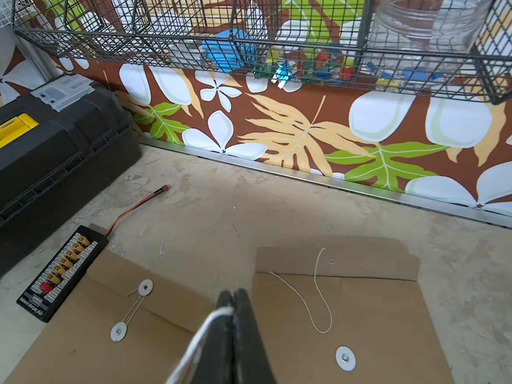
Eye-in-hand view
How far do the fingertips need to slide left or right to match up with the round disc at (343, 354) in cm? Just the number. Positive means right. 14.6
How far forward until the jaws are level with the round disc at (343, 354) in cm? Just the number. 12.8
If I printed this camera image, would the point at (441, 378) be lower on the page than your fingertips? yes
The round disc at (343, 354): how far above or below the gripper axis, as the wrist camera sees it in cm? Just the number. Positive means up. -27.0
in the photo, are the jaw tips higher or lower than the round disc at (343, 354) higher
